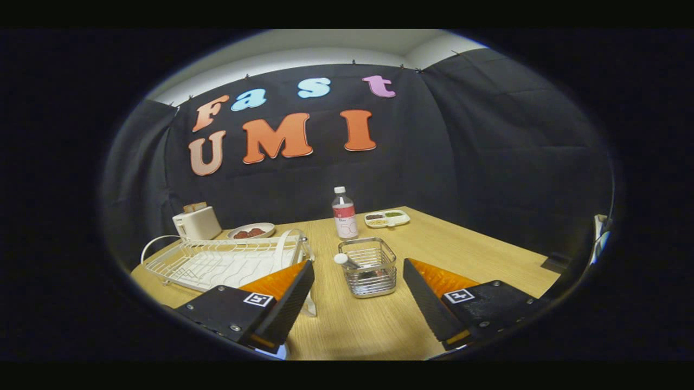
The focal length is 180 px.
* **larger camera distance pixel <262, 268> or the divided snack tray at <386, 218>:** The divided snack tray at <386, 218>
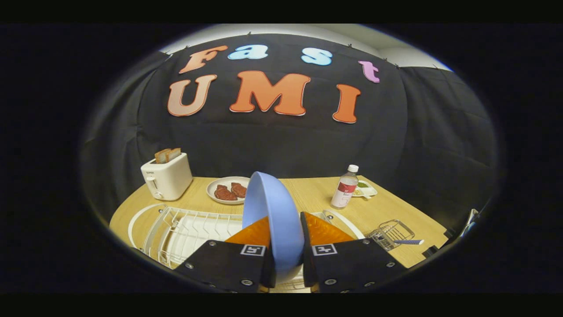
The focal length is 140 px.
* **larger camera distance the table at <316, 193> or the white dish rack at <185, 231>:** The table
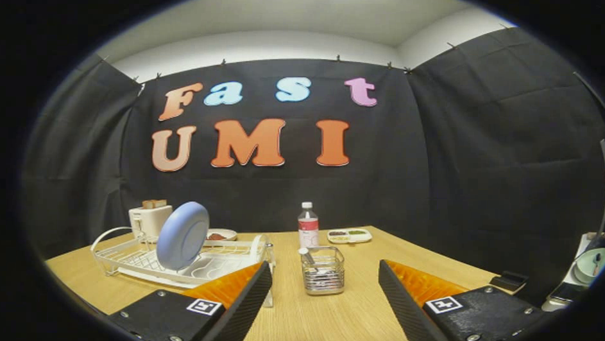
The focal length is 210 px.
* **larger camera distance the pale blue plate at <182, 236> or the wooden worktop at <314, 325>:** The pale blue plate
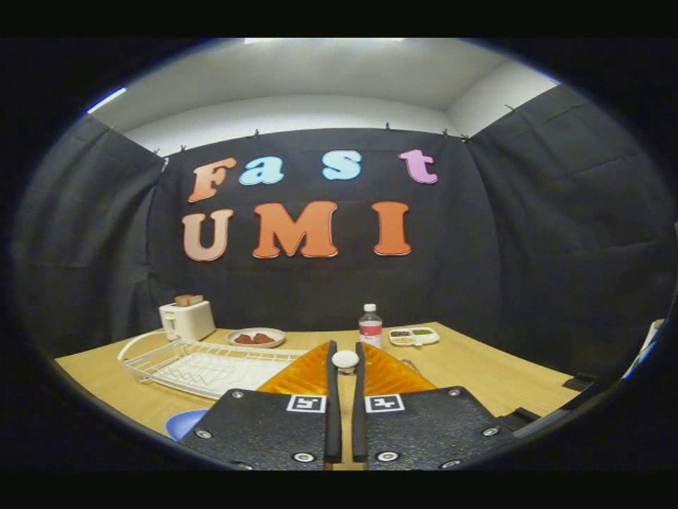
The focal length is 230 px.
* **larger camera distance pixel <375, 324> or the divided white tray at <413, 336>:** The divided white tray at <413, 336>
